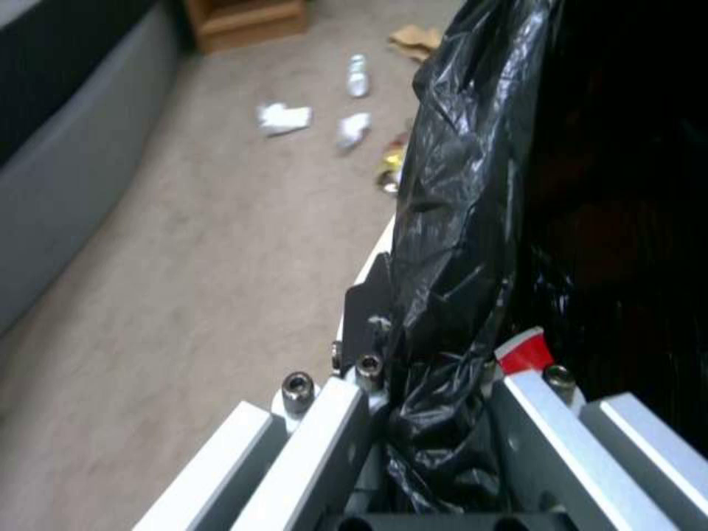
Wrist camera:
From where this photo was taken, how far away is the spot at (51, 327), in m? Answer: 0.646 m.
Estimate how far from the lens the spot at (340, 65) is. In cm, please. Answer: 109.7 cm.
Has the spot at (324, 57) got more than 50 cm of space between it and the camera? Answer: Yep.
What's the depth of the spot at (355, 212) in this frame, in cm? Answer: 70.7 cm.
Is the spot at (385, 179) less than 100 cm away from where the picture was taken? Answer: Yep.
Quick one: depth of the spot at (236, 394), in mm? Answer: 520 mm.
